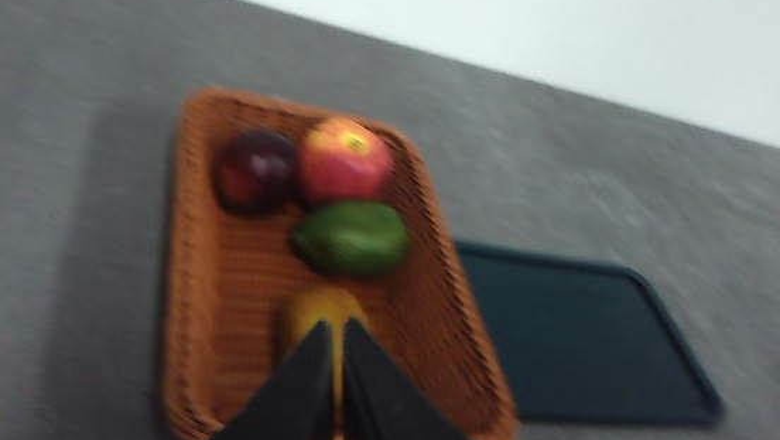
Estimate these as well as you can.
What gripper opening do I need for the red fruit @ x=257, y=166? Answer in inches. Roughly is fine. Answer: About 2 in, judging by the image.
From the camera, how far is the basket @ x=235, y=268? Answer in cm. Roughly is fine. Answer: Close to 44 cm.
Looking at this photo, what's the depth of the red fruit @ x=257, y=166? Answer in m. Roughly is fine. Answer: Around 0.44 m.
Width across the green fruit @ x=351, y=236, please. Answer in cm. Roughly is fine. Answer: Around 5 cm across.
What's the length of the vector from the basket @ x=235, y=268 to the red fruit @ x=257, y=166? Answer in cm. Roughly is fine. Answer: I'd say 7 cm.
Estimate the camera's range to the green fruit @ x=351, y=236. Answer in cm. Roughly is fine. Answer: 43 cm from the camera.
